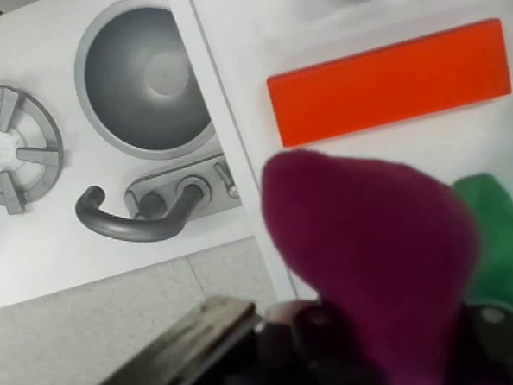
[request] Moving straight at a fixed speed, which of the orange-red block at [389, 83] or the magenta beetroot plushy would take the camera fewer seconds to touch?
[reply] The magenta beetroot plushy.
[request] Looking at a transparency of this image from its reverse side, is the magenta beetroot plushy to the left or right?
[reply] Left.
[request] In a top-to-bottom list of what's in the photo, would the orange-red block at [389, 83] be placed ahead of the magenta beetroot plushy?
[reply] Yes.
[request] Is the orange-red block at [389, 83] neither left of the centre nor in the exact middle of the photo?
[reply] Yes.
